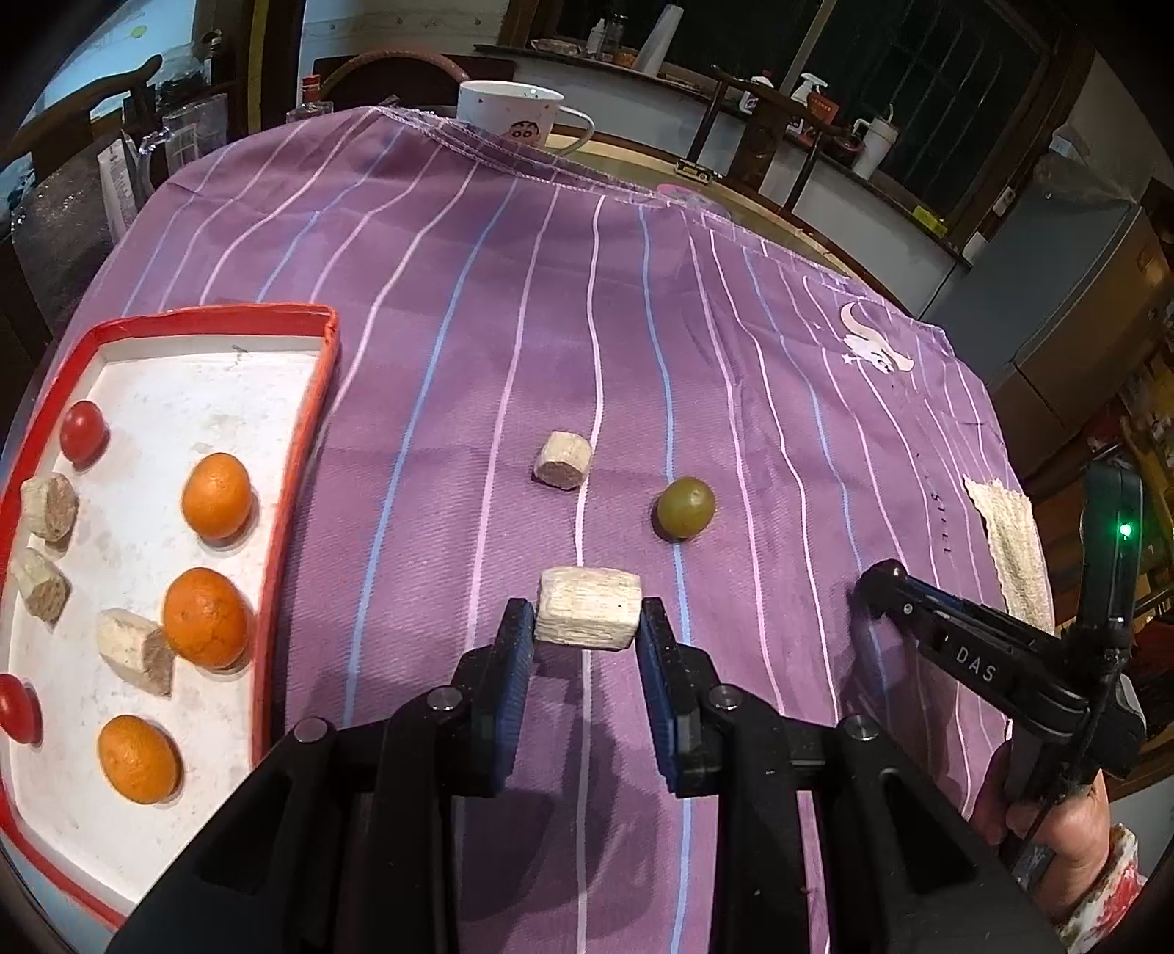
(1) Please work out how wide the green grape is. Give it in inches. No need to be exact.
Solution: 1 inch
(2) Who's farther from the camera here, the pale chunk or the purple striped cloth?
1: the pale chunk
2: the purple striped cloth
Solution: 2
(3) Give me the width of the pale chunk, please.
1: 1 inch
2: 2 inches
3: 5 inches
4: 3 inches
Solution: 1
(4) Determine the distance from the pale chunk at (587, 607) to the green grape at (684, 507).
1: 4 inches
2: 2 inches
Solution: 1
